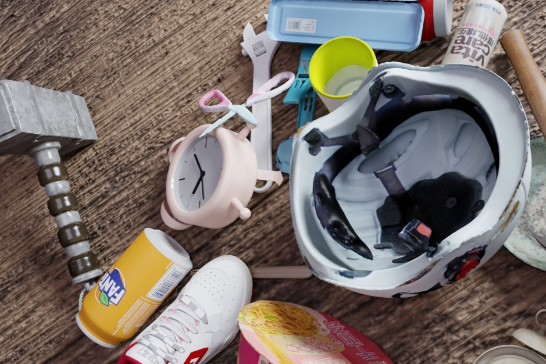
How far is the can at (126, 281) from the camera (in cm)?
68.5
